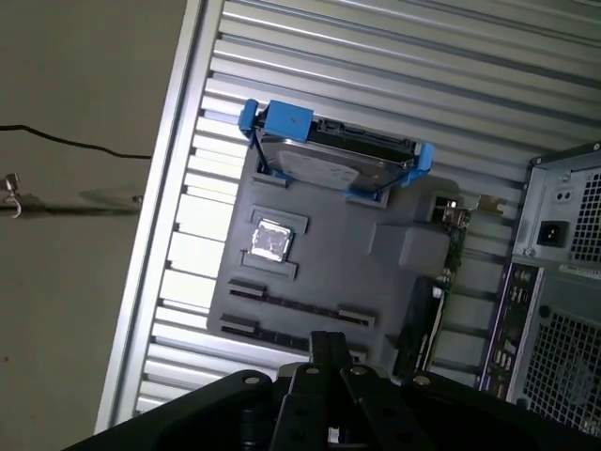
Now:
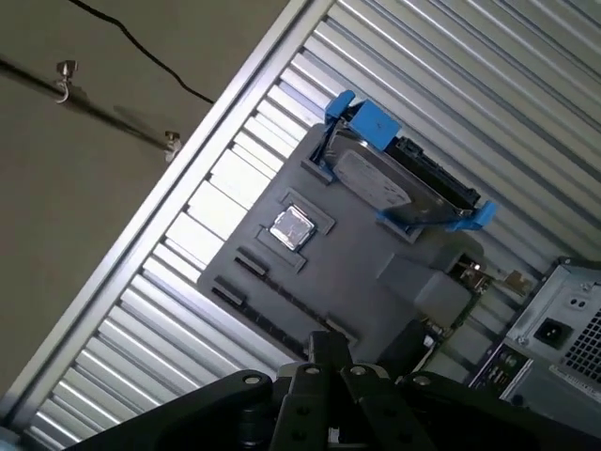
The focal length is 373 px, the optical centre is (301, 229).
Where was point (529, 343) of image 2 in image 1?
[536, 252]
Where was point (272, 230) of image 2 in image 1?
[254, 251]
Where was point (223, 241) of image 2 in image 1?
[215, 279]
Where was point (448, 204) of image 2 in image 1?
[389, 162]
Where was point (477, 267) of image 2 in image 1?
[453, 204]
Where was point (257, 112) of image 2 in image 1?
[195, 148]
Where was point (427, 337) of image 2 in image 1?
[435, 289]
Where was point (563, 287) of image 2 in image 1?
[546, 186]
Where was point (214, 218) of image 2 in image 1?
[198, 262]
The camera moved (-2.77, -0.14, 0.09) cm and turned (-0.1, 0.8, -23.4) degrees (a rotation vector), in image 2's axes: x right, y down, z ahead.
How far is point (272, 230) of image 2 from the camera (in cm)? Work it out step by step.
Same point in image 1: (254, 251)
Lens distortion: small
With the camera's turn undone = (254, 251) rotated by (0.1, -0.8, 23.4) degrees = (244, 229)
Shift in x = 244 − 272 = -28 px
Pixels from centre = 244 − 301 = -57 px
Depth = (focal length × move right − pixels from centre × move ahead) / shift = (373 × (-2.77) − (-57) × 0.09) / (-28) = (-1033.21 − (-5.13)) / (-28) = -1028.08 / (-28) = 36.7 cm
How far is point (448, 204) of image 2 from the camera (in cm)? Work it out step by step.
Same point in image 1: (389, 162)
Lens distortion: small
With the camera's turn undone = (389, 162) rotated by (0.1, -0.8, 23.4) degrees = (403, 201)
Shift in x = 403 − 448 = -45 px
Pixels from centre = 403 − 301 = 102 px
Depth = (focal length × move right − pixels from centre × move ahead) / shift = (373 × (-2.77) − 102 × 0.09) / (-45) = (-1033.21 − 9.18) / (-45) = -1042.39 / (-45) = 23.2 cm
